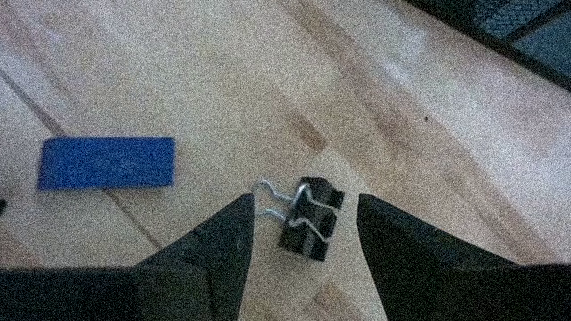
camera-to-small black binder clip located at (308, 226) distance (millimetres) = 123
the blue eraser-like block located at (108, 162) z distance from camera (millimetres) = 113
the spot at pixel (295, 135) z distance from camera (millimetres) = 139
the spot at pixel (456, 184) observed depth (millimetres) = 154
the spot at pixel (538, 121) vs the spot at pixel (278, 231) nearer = spot at pixel (278, 231)
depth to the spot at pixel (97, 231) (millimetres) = 113
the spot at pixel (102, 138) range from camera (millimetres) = 114
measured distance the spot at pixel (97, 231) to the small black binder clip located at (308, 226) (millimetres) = 84
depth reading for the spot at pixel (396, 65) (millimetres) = 160
